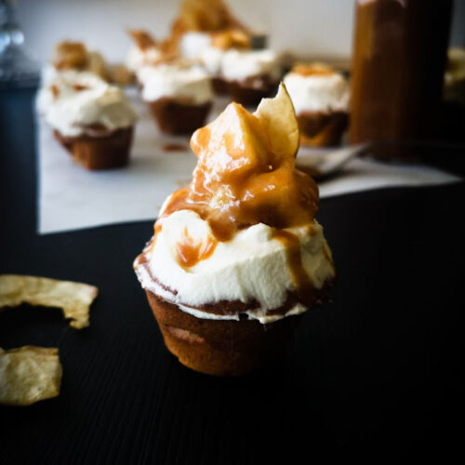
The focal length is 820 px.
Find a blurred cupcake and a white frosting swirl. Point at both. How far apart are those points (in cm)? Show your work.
Blurred cupcake: at (88, 118), depth ≈ 53.8 cm
White frosting swirl: at (233, 268), depth ≈ 27.9 cm
Gap in the image plane ≈ 12.9 cm
Depth gap = 53.8 - 27.9 = 25.9 cm
Distance = √(gap in the image plane² + depth gap²) = √(12.9² + 25.9²) = 28.9 cm
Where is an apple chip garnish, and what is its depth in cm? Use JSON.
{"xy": [280, 122], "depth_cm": 29.0}
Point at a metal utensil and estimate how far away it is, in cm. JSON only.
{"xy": [325, 159], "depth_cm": 55.1}
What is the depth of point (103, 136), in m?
0.545
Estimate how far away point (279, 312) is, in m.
0.282
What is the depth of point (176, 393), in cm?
29.4
